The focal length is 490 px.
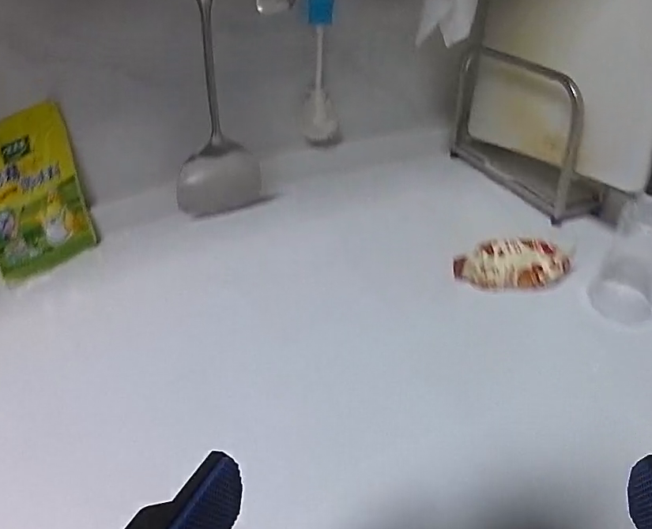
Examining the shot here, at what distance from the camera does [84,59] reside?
438 mm

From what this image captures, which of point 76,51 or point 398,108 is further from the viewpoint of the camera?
point 398,108

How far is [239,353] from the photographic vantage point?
366 mm

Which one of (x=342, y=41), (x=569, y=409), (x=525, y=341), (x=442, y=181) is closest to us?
(x=569, y=409)

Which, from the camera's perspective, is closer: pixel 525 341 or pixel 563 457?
pixel 563 457

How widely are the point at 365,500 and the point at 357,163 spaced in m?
0.456

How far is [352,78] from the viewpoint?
22.33 inches

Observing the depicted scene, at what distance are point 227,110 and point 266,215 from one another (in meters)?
0.132

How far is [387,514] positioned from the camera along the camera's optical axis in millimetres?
247

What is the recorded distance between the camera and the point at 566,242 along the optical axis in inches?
18.43

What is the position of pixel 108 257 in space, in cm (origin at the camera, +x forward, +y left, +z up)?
(49.8, 24.2, 1.3)

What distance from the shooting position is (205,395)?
0.333m

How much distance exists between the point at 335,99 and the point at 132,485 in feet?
1.551

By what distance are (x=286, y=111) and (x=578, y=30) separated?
34.1 centimetres

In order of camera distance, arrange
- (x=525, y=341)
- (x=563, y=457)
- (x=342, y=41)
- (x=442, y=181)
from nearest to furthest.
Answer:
(x=563, y=457) < (x=525, y=341) < (x=342, y=41) < (x=442, y=181)

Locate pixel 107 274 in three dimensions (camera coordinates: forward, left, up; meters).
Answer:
(0.473, 0.232, -0.004)

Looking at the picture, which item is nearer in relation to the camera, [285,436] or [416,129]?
[285,436]

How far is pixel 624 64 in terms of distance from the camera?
0.375 m

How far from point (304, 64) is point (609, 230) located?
0.404 m

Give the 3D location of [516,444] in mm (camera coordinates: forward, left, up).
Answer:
(276, -119, -115)

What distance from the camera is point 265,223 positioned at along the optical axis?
52.5 centimetres

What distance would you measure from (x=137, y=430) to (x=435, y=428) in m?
0.207

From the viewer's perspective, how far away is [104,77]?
459 millimetres
